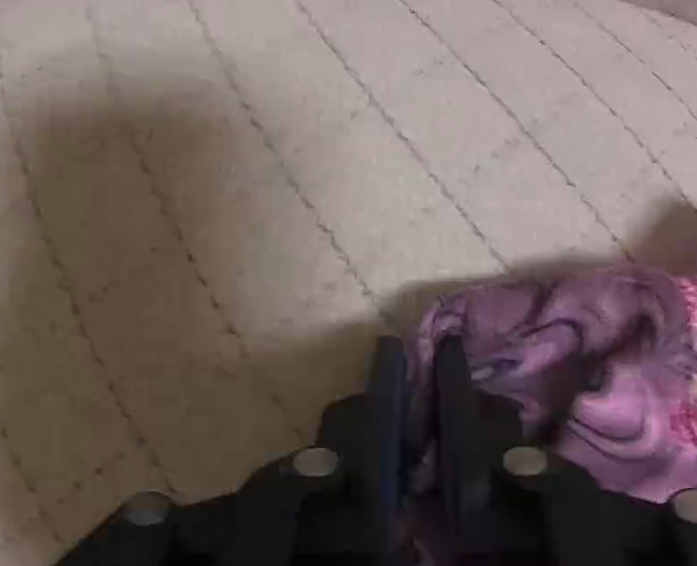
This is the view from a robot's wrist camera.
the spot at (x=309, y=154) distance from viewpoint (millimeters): 127
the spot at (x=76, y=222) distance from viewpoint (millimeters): 117
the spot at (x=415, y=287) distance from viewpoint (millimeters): 120
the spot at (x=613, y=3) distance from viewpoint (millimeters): 154
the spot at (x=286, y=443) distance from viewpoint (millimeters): 108
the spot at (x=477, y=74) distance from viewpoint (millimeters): 139
